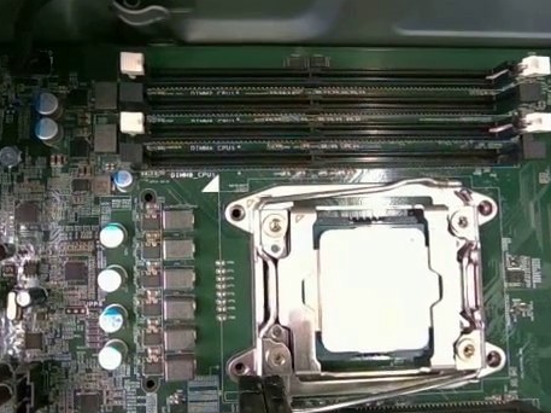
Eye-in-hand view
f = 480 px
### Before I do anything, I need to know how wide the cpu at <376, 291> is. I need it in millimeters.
Maybe 44 mm.

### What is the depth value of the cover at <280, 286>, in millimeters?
It's 168 mm away.

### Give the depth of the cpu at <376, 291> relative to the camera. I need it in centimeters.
That's 16.8 cm.

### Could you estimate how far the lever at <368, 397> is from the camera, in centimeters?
I'd estimate 17.1 cm.

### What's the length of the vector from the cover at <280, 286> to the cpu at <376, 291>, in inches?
Around 1.3 in, point to point.

